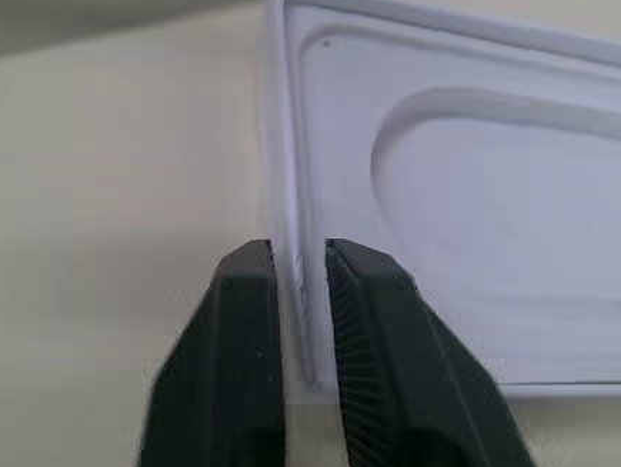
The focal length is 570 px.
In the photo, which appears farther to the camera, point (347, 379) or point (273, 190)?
point (273, 190)

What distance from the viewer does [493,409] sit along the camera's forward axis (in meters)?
0.065

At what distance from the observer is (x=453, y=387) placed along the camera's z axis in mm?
65

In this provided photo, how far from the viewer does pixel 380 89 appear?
12.8cm

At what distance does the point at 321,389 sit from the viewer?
9.1cm

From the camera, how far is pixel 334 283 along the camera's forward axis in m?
0.084

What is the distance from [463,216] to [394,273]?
50 mm

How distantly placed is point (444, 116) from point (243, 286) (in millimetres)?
82

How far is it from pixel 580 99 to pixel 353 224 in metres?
0.078

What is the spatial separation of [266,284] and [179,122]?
5.8cm

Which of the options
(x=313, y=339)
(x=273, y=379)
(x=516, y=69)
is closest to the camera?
(x=273, y=379)

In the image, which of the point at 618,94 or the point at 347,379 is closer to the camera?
the point at 347,379

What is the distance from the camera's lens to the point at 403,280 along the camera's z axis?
7.8 cm

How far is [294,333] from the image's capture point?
0.312ft

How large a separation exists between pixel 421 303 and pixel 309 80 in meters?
0.066

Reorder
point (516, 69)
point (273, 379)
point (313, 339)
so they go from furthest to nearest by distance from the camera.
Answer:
point (516, 69)
point (313, 339)
point (273, 379)

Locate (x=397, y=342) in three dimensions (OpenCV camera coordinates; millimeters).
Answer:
(10, 13, 68)

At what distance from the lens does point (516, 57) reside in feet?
0.480

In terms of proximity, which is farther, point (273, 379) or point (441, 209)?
point (441, 209)

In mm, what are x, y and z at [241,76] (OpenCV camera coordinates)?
(-16, -35, 126)

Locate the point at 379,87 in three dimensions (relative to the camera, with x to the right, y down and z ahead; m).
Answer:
(0.015, -0.033, 0.128)

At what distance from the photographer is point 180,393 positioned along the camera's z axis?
0.063 metres
